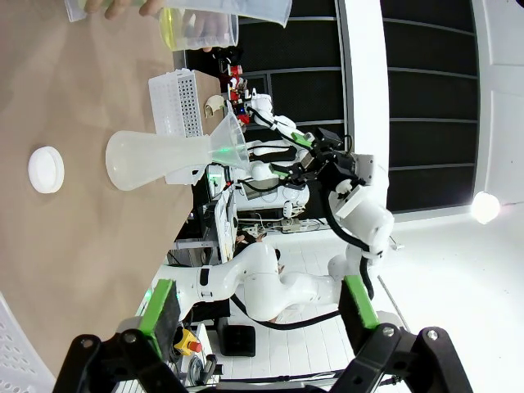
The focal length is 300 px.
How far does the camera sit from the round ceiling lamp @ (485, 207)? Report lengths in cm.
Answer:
Around 266.2 centimetres.
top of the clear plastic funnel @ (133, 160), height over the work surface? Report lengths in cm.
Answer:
It reaches 16.1 centimetres.
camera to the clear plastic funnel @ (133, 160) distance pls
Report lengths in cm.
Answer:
The clear plastic funnel @ (133, 160) sits about 43.2 centimetres away.
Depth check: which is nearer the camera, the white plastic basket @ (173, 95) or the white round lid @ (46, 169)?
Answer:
Looks like the white round lid.
